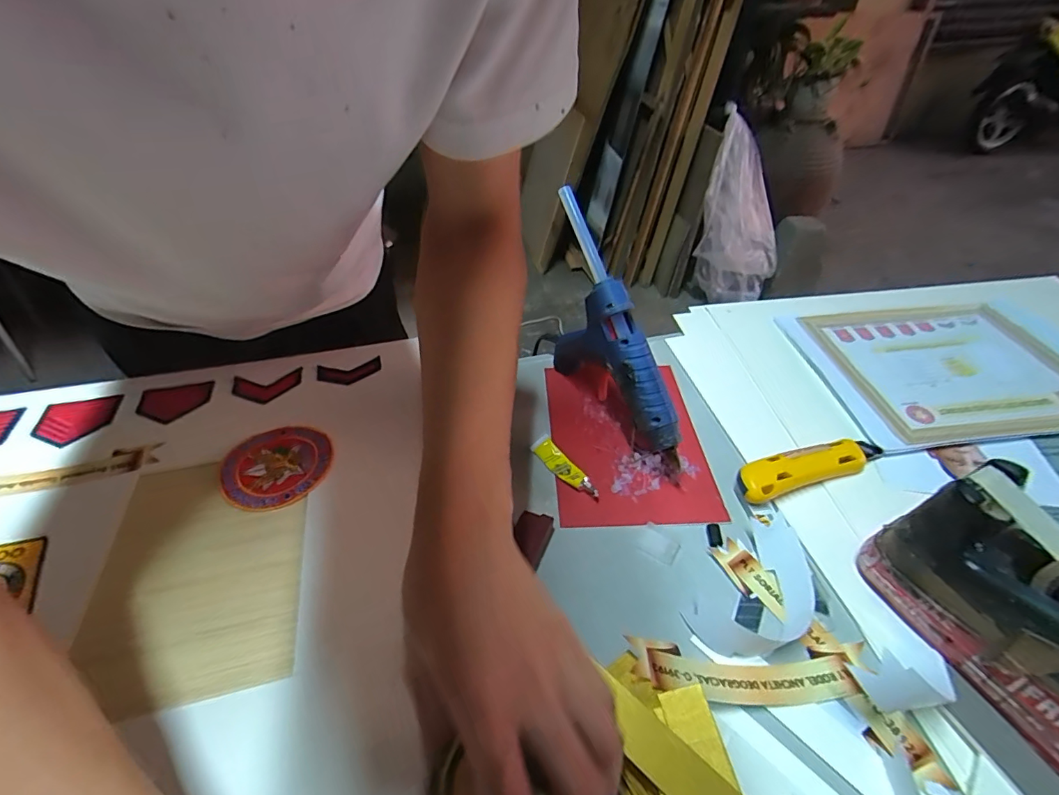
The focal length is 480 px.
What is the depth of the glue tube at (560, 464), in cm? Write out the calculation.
Edge pixels: (539, 439), (597, 498)
Physical size across the view: about 7.3 cm
Size in the image = sqrt((597 - 539)^2 + (498 - 439)^2) = 83 px
Depth = focal length * physical size / size in the image = 480 * 7.3 / 83 = 42.2 cm
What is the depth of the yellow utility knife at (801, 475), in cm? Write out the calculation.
Edge pixels: (740, 491), (880, 447)
Physical size across the view: about 12.7 cm
Size in the image = sqrt((880 - 740)^2 + (491 - 447)^2) = 147 px
Depth = focal length * physical size / size in the image = 480 * 12.7 / 147 = 41.5 cm
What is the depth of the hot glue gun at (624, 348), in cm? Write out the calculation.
Edge pixels: (558, 190), (677, 474)
Physical size across the view: about 29.1 cm
Size in the image = sqrt((677 - 558)^2 + (474 - 190)^2) = 308 px
Depth = focal length * physical size / size in the image = 480 * 29.1 / 308 = 45.4 cm
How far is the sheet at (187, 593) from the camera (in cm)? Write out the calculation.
Edge pixels: (185, 467), (184, 705)
Physical size across the view: about 17.6 cm
Size in the image = sqrt((185 - 184)^2 + (705 - 467)^2) = 238 px
Depth = focal length * physical size / size in the image = 480 * 17.6 / 238 = 35.5 cm
